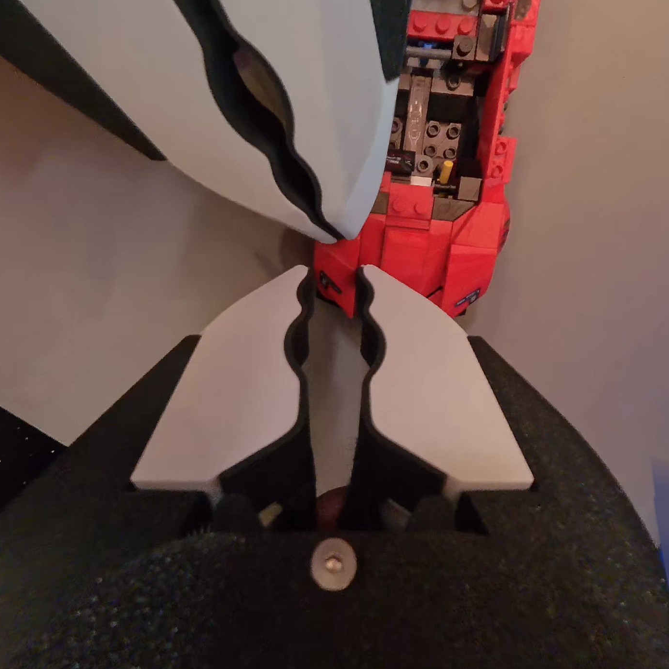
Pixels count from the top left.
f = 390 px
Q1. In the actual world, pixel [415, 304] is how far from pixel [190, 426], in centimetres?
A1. Just about 6.3 centimetres.

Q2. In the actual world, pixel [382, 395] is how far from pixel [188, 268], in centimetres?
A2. Just about 12.2 centimetres.

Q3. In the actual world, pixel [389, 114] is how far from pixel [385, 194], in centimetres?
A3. Just about 5.1 centimetres.

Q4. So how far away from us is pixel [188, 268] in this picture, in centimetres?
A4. It's 16.9 centimetres away.

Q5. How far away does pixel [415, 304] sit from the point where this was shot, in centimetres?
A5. Roughly 10.5 centimetres.

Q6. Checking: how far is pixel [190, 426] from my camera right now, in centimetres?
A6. Maybe 7.5 centimetres.

